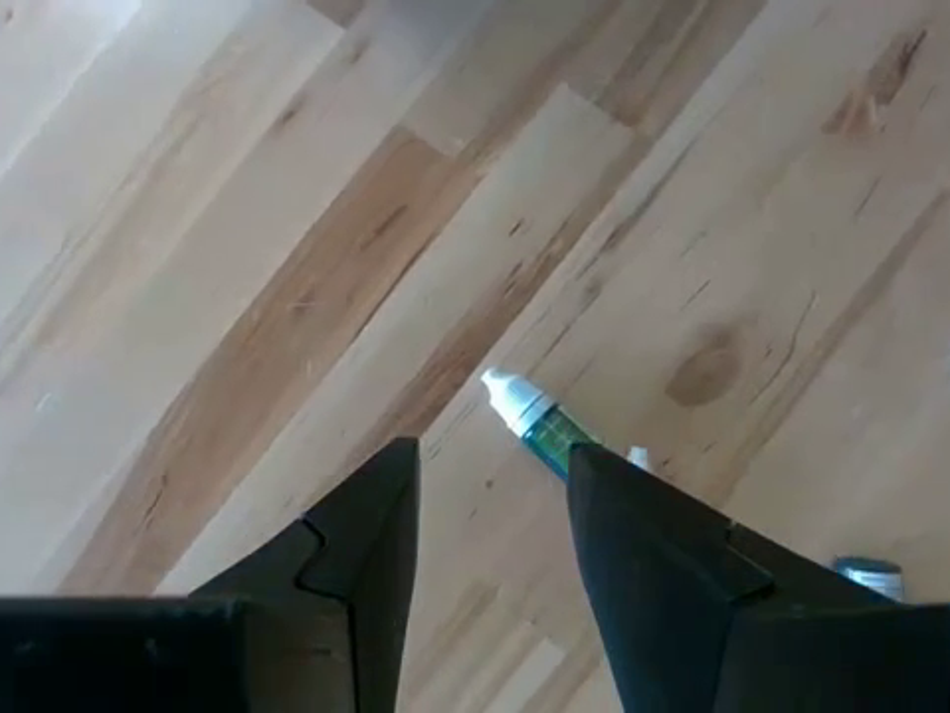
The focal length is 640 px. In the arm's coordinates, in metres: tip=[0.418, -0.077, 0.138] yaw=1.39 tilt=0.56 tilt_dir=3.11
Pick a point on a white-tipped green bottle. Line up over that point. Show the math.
White-tipped green bottle: pixel (539, 420)
Spot straight below the gripper: (508, 484)
Error right in the image ≈ 0.011 m
Error up in the image ≈ 0.021 m
Image right, in the arm's axes = (cos(yaw), sin(yaw)) = (cos(1.39), sin(1.39)) = (0.180, 0.984)
Image up, in the arm's axes = (-sin(yaw), cos(yaw)) = (-0.984, 0.180)
Move = error right × image right + error up × image up = 0.011 × (0.180, 0.984) + 0.021 × (-0.984, 0.180) = (-0.019, 0.015) m
Goal = tip + move = (0.418, -0.077) + (-0.019, 0.015) = (0.399, -0.062) m
Length of the move = √((-0.019)² + 0.015²) = 0.024 m
Lined up before moving (within 0.02 m)? 0.024 ≥ 0.02, so no
